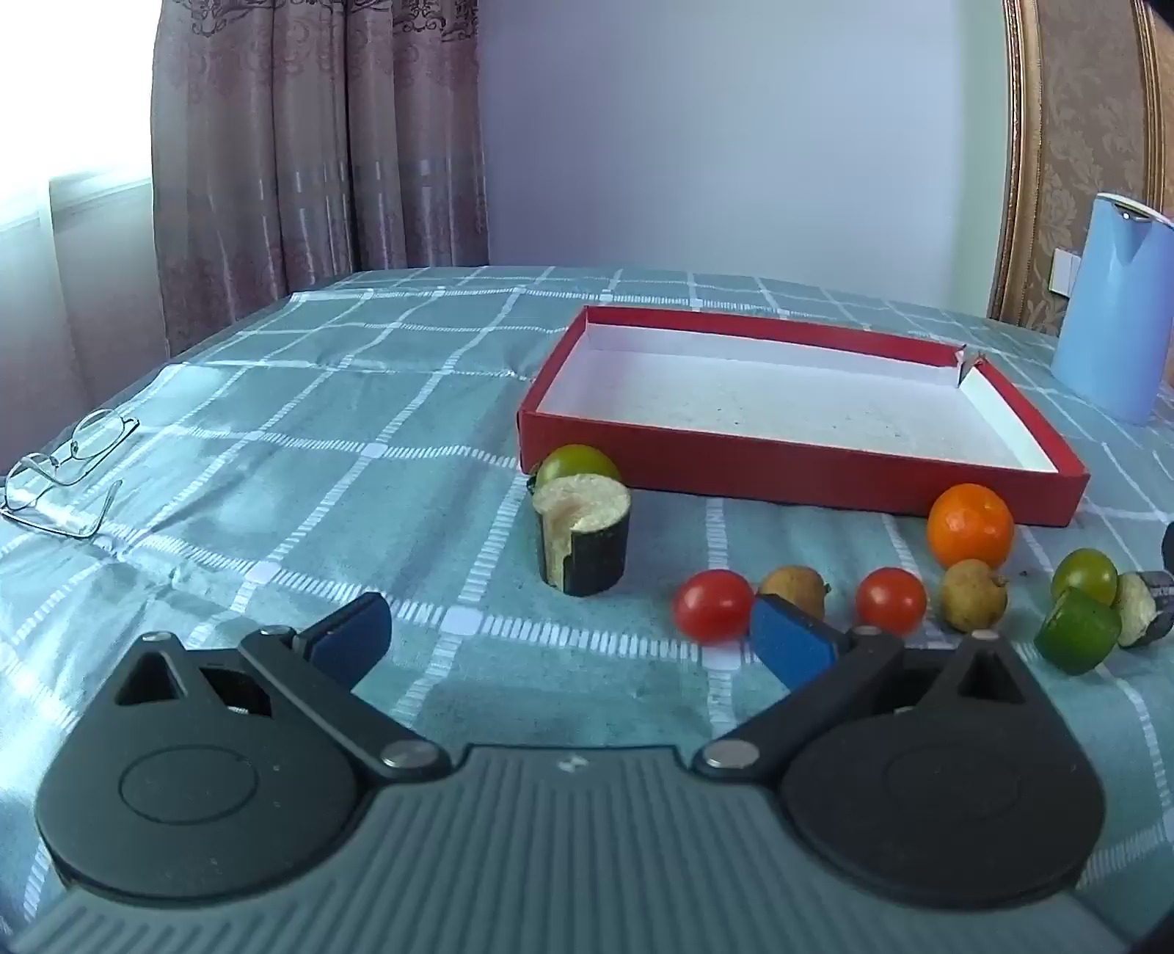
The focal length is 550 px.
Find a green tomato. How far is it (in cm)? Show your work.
Location: (578, 466)
Edge pixels: (536, 469), (610, 460)
Span in the image = sqrt((610 - 536)^2 + (469 - 460)^2) = 75 px
Physical span ≈ 3.0 cm
Depth = focal length * physical span / span in the image = 550 * 3.0 / 75 = 22.0 cm
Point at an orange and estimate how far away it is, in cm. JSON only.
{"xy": [971, 525], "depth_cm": 18.6}
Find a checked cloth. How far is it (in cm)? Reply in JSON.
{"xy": [294, 440], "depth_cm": 29.5}
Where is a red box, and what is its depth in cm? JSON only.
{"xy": [800, 470], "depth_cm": 22.8}
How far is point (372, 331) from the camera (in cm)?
46.3
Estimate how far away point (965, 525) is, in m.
0.187
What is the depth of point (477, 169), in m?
1.241
